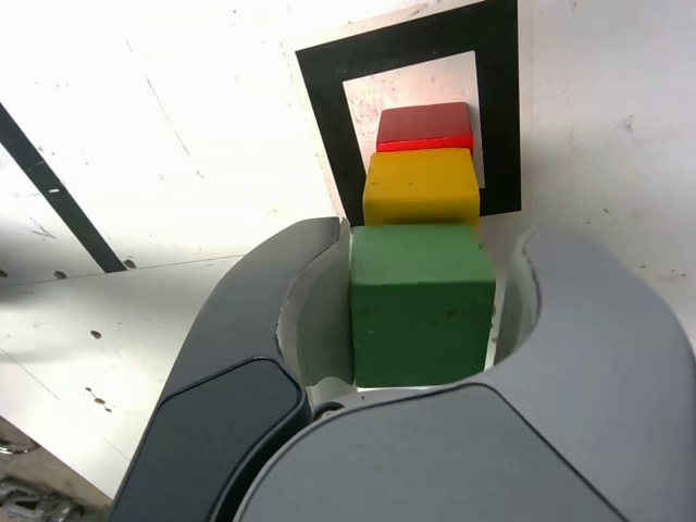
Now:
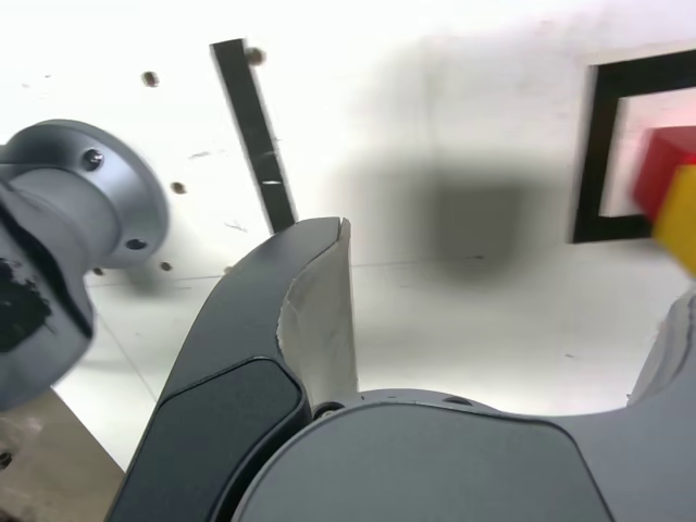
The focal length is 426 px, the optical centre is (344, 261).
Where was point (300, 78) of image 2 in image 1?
[31, 89]
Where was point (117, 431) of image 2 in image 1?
[35, 422]
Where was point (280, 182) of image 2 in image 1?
[59, 189]
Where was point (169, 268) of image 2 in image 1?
[5, 274]
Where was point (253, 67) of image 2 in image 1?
out of view
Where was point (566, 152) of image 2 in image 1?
[308, 142]
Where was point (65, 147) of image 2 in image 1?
out of view
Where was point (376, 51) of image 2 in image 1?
[87, 56]
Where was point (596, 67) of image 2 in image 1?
[295, 54]
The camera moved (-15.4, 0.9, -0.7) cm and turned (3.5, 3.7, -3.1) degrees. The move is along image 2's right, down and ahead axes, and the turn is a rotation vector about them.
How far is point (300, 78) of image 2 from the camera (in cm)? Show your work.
Match in image 1: (31, 89)
Lens distortion: small
Without the rotation = (31, 89) rotated by (-3.5, -3.7, 3.1) degrees = (4, 93)
Parallax in x = 4 − 300 = -296 px
Pixels from centre = 4 − 344 = -340 px
Depth = (focal length × move right − pixels from centre × move ahead) ÷ parallax = (426 × (-15.4) − (-340) × (-0.7)) ÷ (-296) = (-6560.4 − 238) ÷ (-296) = -6798.4 ÷ (-296) = 23.0 cm
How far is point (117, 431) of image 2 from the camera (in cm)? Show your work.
Match in image 1: (35, 422)
Lens distortion: small
Without the rotation = (35, 422) rotated by (-3.5, -3.7, 3.1) degrees = (-28, 443)
Parallax in x = -28 − 117 = -145 px
Pixels from centre = -28 − 344 = -372 px
Depth = (focal length × move right − pixels from centre × move ahead) ÷ parallax = (426 × (-15.4) − (-372) × (-0.7)) ÷ (-145) = (-6560.4 − 260.4) ÷ (-145) = -6820.8 ÷ (-145) = 47.0 cm
